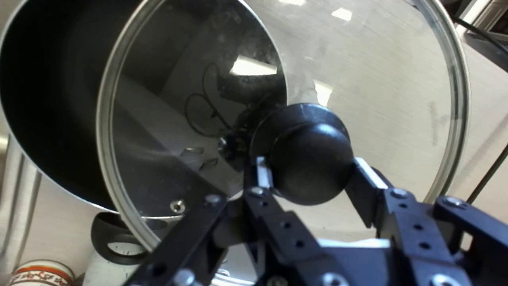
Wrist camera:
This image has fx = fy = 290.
Planning a pinch grasp on the dark round knob: how wide is it? I'd put it at 4.3 centimeters.
Do you think the dark round knob or the lid is closer to the camera? The dark round knob is the nearer one.
